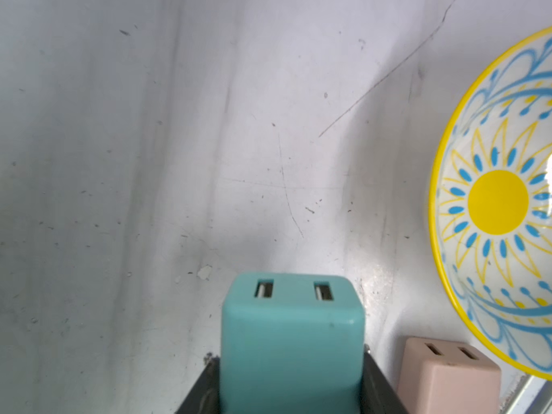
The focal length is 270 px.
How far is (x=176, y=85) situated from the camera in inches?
5.54

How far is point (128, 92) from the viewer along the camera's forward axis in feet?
0.464

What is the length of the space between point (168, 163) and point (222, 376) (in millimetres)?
105

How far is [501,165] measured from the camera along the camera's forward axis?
13.4 cm

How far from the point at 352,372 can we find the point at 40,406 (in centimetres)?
18.4

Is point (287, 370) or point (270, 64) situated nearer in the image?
point (287, 370)

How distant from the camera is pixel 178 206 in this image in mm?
144

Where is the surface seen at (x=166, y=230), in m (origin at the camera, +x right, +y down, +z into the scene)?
(-0.058, 0.012, 0.145)

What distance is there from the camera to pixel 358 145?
0.141 meters

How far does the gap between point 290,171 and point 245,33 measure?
69 mm

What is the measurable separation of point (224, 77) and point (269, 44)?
0.090ft

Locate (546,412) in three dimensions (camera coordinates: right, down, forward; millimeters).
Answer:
(155, 110, 148)

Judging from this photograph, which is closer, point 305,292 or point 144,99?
point 305,292

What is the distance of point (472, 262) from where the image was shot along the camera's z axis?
0.135 m

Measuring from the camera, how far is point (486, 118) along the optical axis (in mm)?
129

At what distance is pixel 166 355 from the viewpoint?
5.85 inches

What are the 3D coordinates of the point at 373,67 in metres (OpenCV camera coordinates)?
(0.050, -0.066, 0.139)

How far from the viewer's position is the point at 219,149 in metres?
0.142

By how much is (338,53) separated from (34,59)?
154mm

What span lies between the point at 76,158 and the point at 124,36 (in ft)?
0.206

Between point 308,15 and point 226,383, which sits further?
point 308,15
